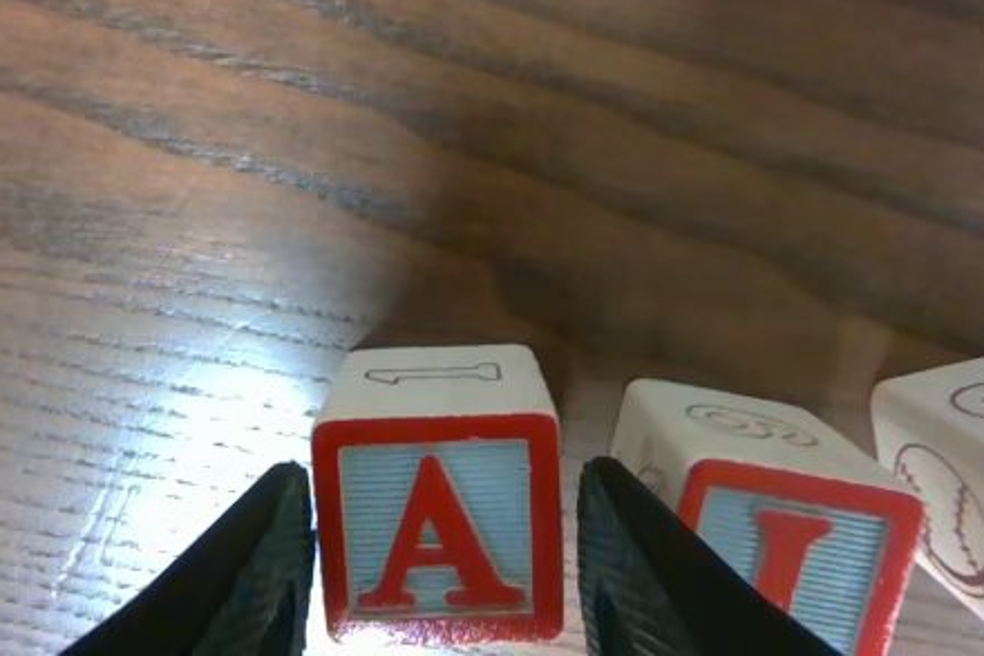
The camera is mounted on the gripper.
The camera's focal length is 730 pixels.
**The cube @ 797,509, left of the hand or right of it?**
The lateral correction needed for the cube @ 797,509 is to the right.

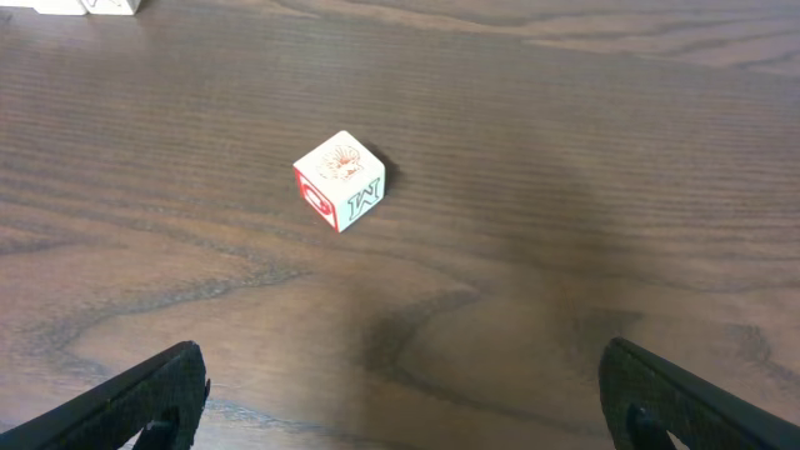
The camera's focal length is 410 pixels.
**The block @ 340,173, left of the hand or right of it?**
The lateral correction needed for the block @ 340,173 is to the left.

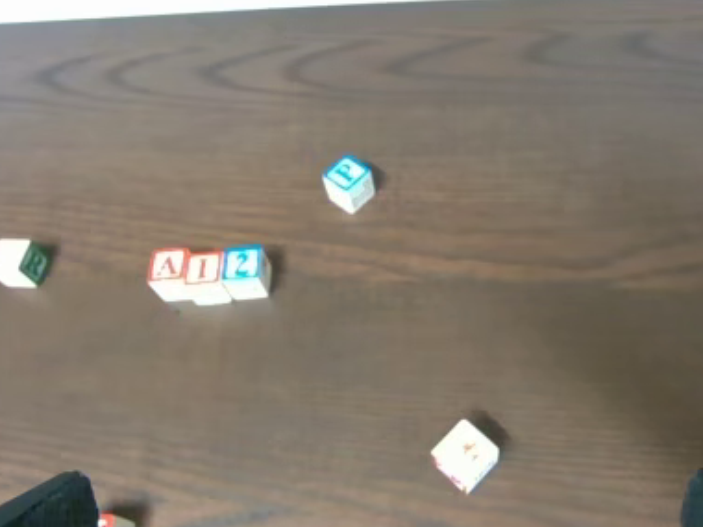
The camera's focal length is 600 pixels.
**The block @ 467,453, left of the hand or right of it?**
The lateral correction needed for the block @ 467,453 is to the right.

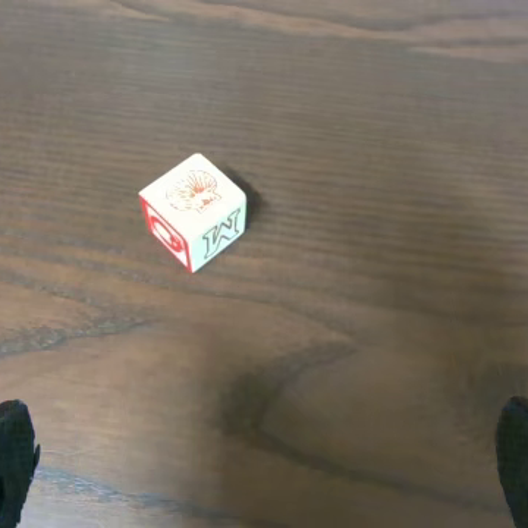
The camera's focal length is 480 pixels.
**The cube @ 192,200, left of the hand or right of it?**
The lateral correction needed for the cube @ 192,200 is to the left.

